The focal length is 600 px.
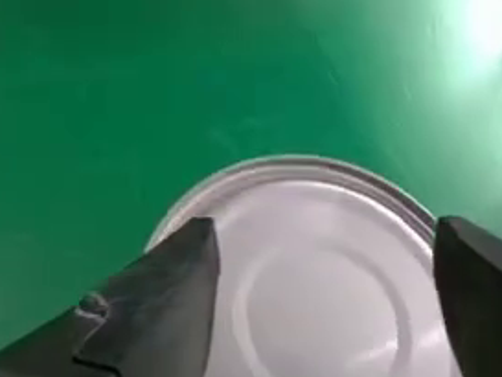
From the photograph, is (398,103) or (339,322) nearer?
(339,322)

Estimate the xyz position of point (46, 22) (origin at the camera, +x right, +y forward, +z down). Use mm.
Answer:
(-90, 260, -73)

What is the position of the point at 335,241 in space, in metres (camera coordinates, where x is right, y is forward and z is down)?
(0.022, 0.154, 0.014)

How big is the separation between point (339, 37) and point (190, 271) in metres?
0.240

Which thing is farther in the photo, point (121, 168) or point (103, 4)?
point (103, 4)

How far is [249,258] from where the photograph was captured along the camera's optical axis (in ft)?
0.485

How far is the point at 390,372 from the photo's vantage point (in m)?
0.141

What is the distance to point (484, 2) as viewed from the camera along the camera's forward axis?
34.6cm

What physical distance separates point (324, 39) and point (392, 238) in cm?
16.7

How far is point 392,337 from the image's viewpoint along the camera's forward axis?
146 mm

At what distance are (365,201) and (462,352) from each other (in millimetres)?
69

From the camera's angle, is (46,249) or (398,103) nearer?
(46,249)

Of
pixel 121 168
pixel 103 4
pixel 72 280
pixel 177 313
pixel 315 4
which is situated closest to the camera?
pixel 177 313

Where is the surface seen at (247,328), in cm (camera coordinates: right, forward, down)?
(-0.1, 14.0, 3.2)

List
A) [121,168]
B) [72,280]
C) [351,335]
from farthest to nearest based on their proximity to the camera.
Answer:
[121,168]
[72,280]
[351,335]

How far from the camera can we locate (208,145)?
0.803 ft

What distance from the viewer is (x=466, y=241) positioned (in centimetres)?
9.1

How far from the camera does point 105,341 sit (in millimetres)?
64

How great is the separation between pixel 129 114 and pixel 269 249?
4.64 inches

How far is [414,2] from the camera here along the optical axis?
1.081 ft

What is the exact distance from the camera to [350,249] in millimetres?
153

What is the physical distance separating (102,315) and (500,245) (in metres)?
0.059

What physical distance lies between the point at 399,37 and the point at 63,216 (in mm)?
197
